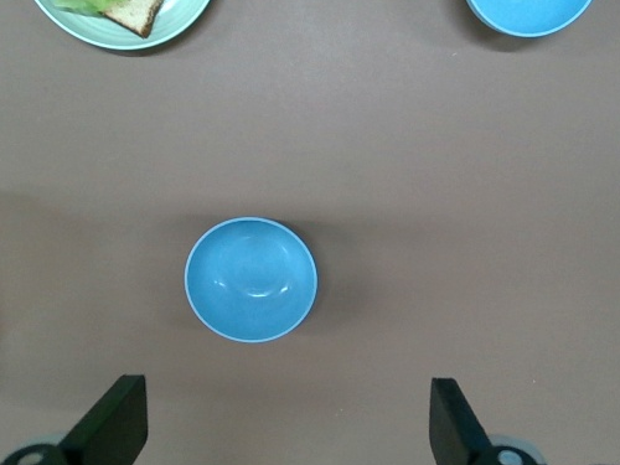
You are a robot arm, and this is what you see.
- the blue bowl located at (249, 278) lateral side relative to the gripper: left
- the blue bowl located at (249, 278) axial distance ahead of gripper: 37 cm
